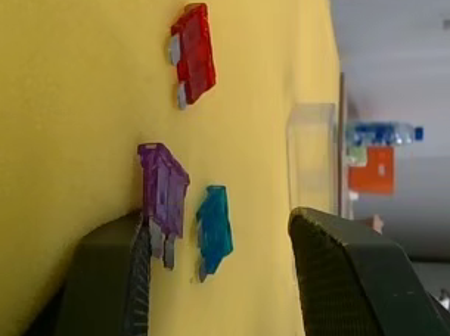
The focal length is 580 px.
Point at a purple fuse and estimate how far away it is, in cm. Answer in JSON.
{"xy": [163, 190], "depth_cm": 10.5}
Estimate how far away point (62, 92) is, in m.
0.081
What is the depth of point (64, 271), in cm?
8.0
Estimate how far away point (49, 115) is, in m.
0.078
